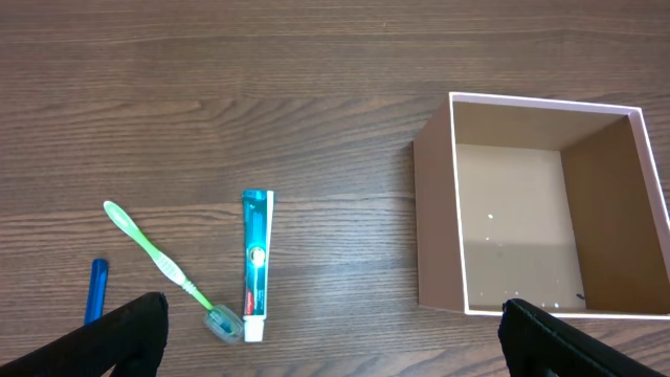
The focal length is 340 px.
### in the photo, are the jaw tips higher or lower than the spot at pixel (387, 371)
Higher.

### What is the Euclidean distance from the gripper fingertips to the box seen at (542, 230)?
Around 36.8 cm.

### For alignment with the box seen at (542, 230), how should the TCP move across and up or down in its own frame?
Right by 23.2 cm, then down by 13.7 cm.

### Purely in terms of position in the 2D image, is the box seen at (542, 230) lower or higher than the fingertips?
Higher.

